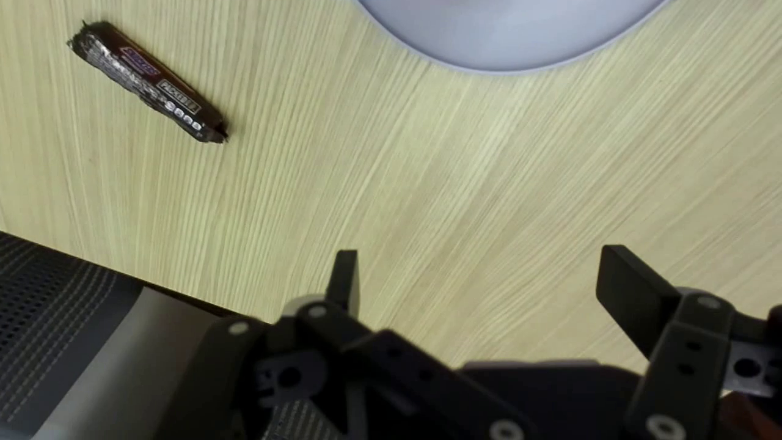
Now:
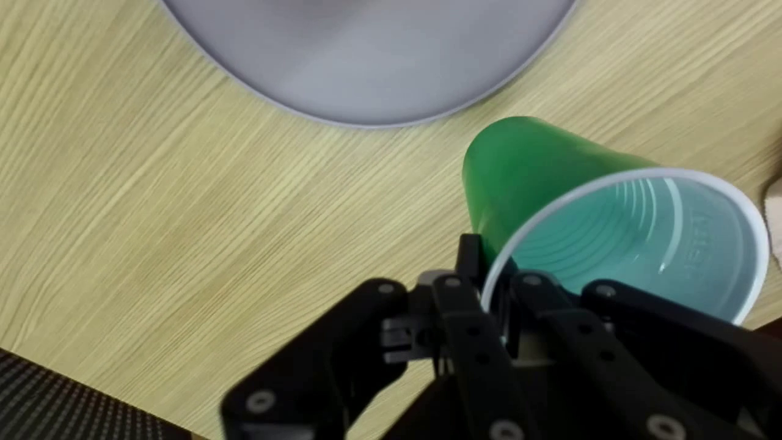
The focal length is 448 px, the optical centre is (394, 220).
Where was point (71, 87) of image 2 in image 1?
[318, 114]
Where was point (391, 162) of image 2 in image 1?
[587, 91]
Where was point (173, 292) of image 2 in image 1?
[413, 263]
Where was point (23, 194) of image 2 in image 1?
[297, 208]
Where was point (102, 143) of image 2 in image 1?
[344, 152]
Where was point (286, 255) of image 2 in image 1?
[503, 207]
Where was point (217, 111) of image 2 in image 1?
[425, 96]
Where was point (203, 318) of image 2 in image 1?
[441, 280]
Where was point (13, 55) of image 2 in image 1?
[278, 105]
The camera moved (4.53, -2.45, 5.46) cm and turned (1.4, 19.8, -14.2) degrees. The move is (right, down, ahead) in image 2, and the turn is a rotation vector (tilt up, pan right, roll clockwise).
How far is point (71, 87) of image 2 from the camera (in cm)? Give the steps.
In image 1: (318, 114)
Lens distortion: small
Without the rotation = (318, 114) rotated by (-1.4, -19.8, 14.2) degrees = (177, 76)
Parallax in x = 177 − 71 = 106 px
Pixels from centre = 177 − 394 = -217 px
Depth = (focal length × move right − pixels from centre × move ahead) / parallax = (448 × 4.53 − (-217) × 5.46) / 106 = (2029.44 − (-1184.82)) / 106 = 3214.26 / 106 = 30.3 cm
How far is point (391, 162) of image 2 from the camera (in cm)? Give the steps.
In image 1: (587, 91)
Lens distortion: small
Without the rotation = (587, 91) rotated by (-1.4, -19.8, 14.2) degrees = (444, 142)
Parallax in x = 444 − 391 = 53 px
Pixels from centre = 444 − 394 = 50 px
Depth = (focal length × move right − pixels from centre × move ahead) / parallax = (448 × 4.53 − 50 × 5.46) / 53 = (2029.44 − 273) / 53 = 1756.44 / 53 = 33.1 cm
